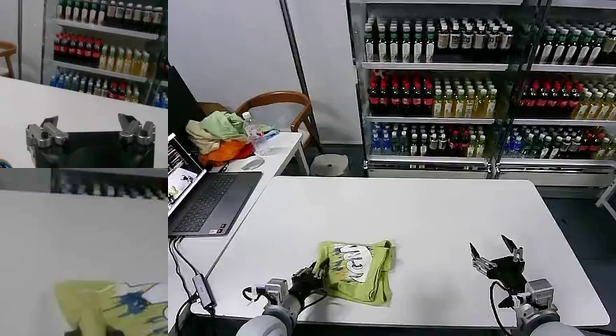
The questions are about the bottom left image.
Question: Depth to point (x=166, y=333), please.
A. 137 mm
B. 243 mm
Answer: B

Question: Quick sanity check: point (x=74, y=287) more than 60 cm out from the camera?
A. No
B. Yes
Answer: A

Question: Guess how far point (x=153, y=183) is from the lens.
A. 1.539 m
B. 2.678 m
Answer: A

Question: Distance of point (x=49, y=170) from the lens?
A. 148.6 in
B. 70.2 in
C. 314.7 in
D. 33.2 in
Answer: B

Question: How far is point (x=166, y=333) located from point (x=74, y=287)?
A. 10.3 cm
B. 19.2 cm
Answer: A

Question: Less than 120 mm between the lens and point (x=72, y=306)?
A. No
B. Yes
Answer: A

